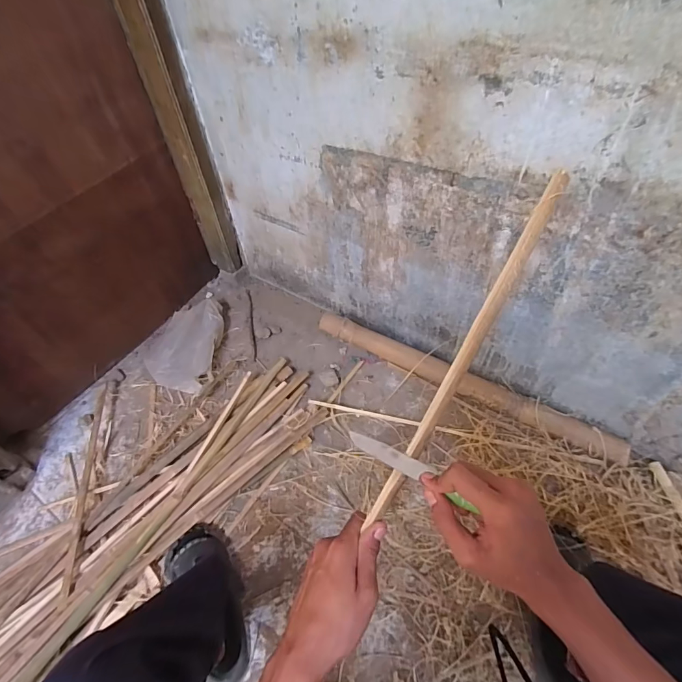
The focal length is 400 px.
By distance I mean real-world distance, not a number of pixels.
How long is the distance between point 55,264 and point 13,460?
21.50 inches

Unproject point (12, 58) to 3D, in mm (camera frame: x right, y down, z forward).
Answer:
(-681, -585, 789)

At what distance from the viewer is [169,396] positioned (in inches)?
46.80

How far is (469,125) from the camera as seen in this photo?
698 mm

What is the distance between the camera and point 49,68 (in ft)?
2.768

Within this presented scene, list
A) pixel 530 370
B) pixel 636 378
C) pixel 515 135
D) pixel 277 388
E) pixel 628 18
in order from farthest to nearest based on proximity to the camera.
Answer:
pixel 277 388, pixel 530 370, pixel 636 378, pixel 515 135, pixel 628 18

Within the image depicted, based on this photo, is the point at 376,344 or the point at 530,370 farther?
the point at 376,344

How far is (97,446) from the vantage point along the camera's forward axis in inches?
43.57

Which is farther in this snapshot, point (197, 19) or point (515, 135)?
point (197, 19)

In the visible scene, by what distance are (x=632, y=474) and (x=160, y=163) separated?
149.3 centimetres

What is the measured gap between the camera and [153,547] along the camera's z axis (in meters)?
0.921

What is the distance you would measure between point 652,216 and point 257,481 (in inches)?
38.19

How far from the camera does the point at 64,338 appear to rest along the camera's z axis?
109.4 cm

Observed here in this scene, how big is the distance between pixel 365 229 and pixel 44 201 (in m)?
0.786

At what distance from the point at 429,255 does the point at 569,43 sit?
472 mm

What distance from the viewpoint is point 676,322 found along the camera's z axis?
0.744 m

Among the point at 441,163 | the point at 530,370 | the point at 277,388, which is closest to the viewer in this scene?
the point at 441,163

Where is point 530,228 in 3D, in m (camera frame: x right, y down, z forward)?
(0.194, -0.116, 0.414)

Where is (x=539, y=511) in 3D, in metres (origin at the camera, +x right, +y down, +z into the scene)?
(0.177, 0.152, 0.374)

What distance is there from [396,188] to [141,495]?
97.1cm

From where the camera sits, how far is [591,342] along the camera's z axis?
88.1 cm

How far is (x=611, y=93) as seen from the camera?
562mm

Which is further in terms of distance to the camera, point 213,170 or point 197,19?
point 213,170
